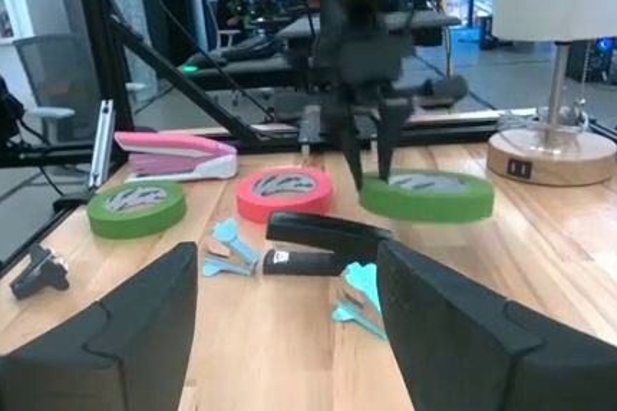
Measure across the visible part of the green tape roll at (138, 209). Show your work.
Real size ≈ 11.2 cm
Opposite edges: (90, 219), (184, 200)
Size in the image = √((184 − 90)² + (219 − 200)²) = 96 px
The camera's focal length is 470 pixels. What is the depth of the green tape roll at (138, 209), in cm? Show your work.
Depth = focal length × real size / size in the image = 470 × 11.2 / 96 = 54.8 cm
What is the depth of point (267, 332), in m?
0.363
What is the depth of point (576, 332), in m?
0.065
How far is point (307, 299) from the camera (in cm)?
39.6
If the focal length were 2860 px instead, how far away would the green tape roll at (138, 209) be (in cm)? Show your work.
Depth = focal length × real size / size in the image = 2860 × 11.2 / 96 = 333.7 cm
